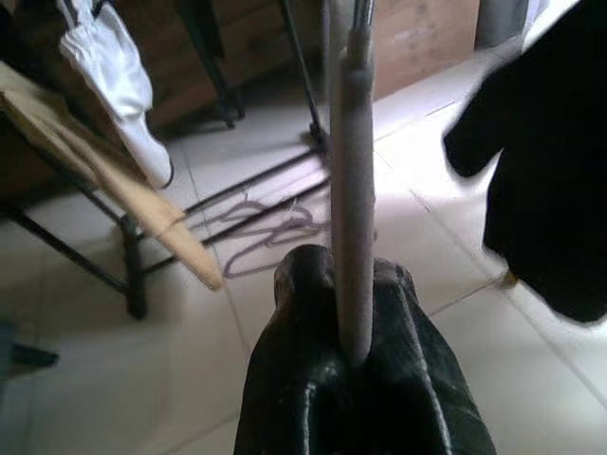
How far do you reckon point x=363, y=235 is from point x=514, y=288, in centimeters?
Approx. 88.8 centimeters.
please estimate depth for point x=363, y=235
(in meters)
Approx. 0.055 meters.
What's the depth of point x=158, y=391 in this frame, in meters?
Approx. 0.841 meters.
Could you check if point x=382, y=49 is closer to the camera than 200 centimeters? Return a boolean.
True
